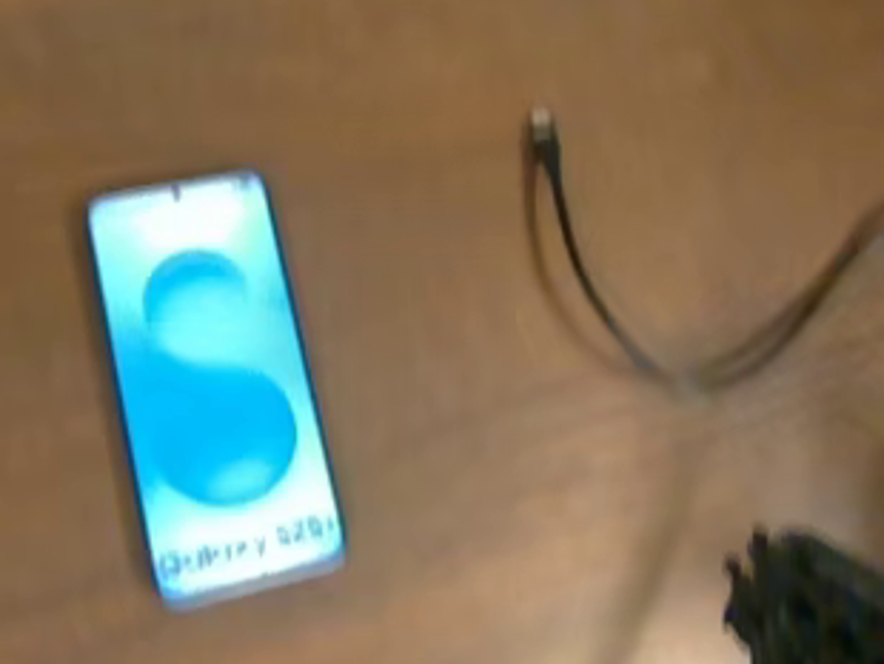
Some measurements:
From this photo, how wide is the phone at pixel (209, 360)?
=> 7.3 centimetres
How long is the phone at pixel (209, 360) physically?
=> 16.3 centimetres
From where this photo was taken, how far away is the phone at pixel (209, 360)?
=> 36.8 centimetres
